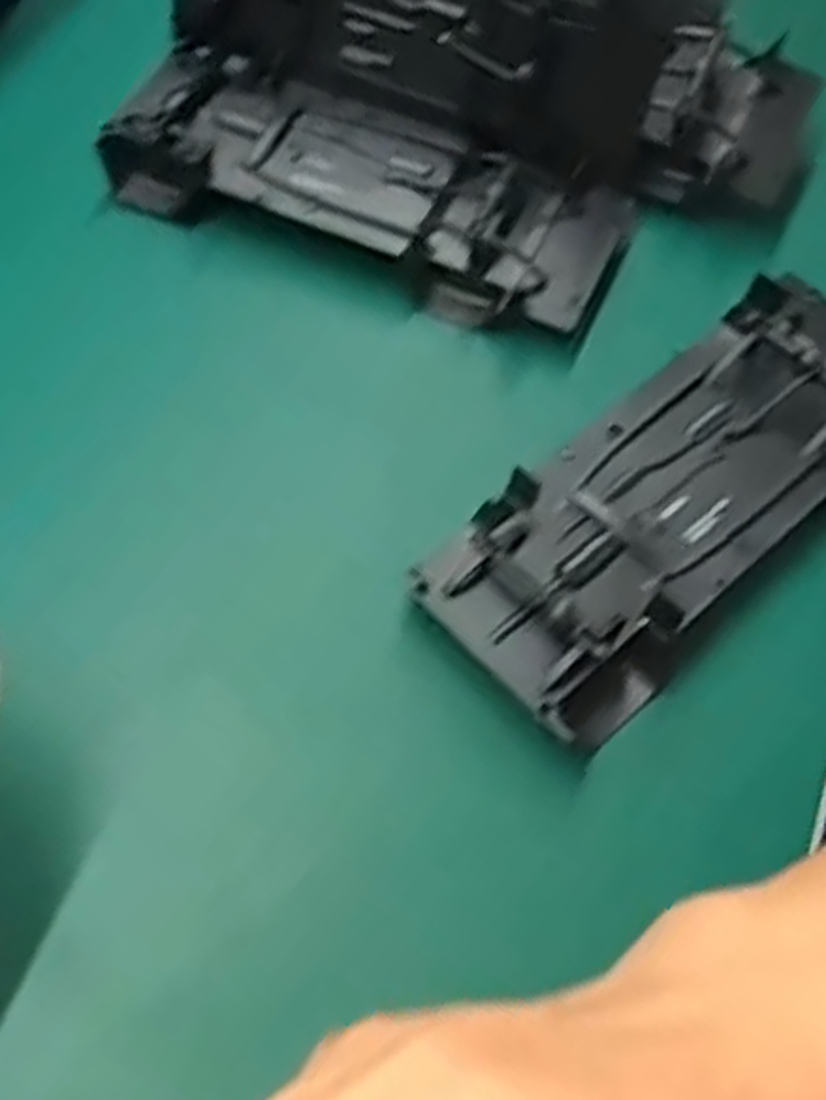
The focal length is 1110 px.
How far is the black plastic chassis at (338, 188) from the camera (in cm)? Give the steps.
Edges: (114, 111), (604, 285)
Real span ~ 19.9 cm
Span in the image = sqrt((604 - 114)**2 + (285 - 111)**2) = 520 px
Depth = focal length * real span / span in the image = 1110 * 19.9 / 520 = 42.5 cm
